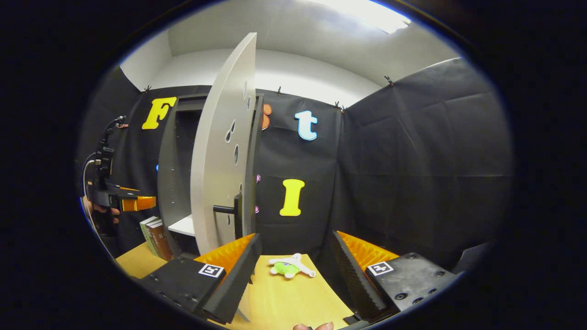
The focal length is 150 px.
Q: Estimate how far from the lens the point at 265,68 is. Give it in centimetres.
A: 123.3 centimetres
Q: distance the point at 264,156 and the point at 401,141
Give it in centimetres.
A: 93.8 centimetres
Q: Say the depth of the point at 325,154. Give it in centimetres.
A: 128.2 centimetres
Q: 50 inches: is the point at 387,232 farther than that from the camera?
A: no
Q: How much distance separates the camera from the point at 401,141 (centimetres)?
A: 68.0 centimetres
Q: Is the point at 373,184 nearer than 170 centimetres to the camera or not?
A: yes
